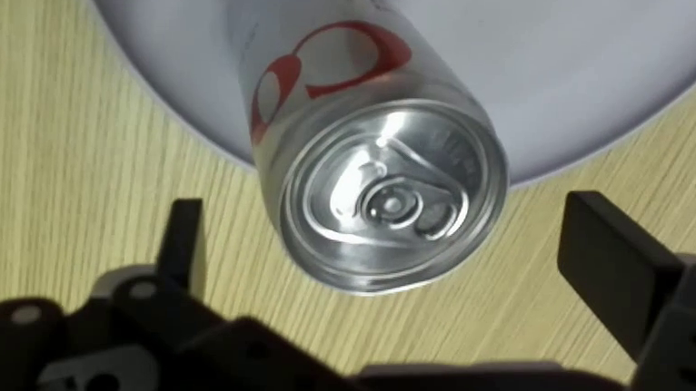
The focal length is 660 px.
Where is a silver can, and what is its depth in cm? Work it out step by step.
Location: (380, 157)
Edge pixels: (257, 167), (457, 78)
Apparent span = √((457 - 257)² + (167 - 78)²) = 219 px
Actual span ≈ 5.0 cm
Distance from the camera = focal length × actual span / apparent span = 660 × 5.0 / 219 = 15.1 cm
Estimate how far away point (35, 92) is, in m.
0.239
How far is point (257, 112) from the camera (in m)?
0.171
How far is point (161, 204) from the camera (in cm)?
27.1
